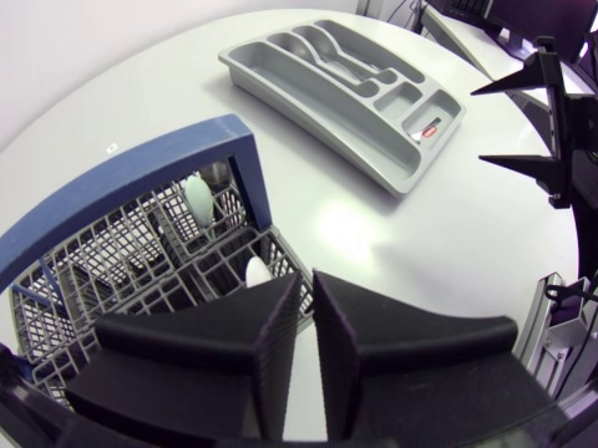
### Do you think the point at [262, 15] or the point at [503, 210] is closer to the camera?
The point at [503, 210] is closest.

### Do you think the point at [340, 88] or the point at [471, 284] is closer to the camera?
The point at [471, 284] is closest.

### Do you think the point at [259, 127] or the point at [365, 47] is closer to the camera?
The point at [259, 127] is closest.

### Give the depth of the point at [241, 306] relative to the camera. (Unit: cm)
Depth: 6.4 centimeters.

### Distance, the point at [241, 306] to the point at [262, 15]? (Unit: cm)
Roughly 76.8 centimeters.

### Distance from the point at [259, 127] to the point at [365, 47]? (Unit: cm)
approx 30.2 centimeters

